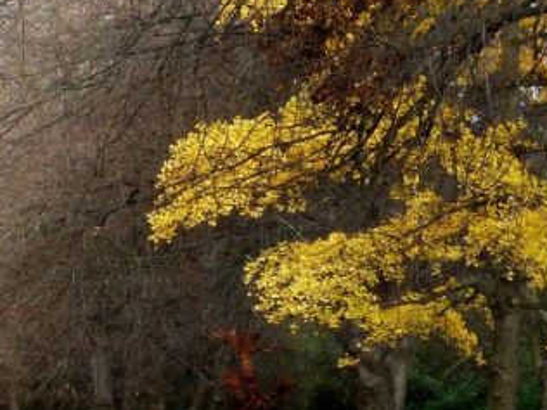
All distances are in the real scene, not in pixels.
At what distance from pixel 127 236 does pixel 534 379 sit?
1402 centimetres

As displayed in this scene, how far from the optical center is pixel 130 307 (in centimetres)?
2817

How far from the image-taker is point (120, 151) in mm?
24283

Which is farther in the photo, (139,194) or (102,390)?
(102,390)

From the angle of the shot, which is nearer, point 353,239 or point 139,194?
point 353,239

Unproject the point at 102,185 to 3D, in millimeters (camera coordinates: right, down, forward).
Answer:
(-2622, -291, 24758)

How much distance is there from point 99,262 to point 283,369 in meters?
9.08

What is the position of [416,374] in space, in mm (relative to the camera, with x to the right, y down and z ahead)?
(3279, 3924, 38114)

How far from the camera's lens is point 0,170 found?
24.6 meters

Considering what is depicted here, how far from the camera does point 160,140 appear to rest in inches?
949

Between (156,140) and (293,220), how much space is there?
3.67 meters

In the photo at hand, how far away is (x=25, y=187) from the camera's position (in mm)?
25655

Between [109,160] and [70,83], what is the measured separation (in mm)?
13506

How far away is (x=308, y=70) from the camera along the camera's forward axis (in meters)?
11.3

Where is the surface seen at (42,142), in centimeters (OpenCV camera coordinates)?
(-355, -95, 2464)

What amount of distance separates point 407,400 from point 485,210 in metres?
21.1

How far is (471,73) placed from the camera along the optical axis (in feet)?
33.8

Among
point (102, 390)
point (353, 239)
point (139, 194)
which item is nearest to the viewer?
point (353, 239)

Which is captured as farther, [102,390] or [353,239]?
[102,390]

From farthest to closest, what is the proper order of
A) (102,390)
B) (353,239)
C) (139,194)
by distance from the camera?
(102,390) → (139,194) → (353,239)

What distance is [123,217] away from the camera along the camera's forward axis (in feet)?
86.0

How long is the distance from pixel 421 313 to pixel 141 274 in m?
6.81

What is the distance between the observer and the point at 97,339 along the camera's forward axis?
3036cm
